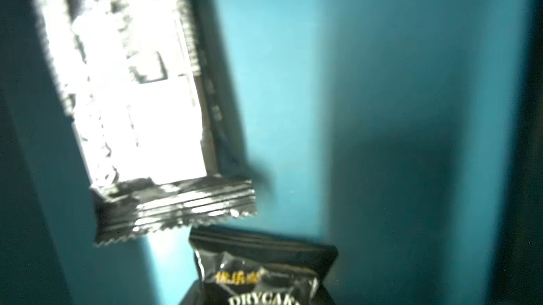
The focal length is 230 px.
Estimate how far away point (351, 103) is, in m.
0.086
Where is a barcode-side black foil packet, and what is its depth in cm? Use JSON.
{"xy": [117, 31], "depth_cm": 6.6}
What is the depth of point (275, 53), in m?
0.079
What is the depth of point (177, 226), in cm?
7.9
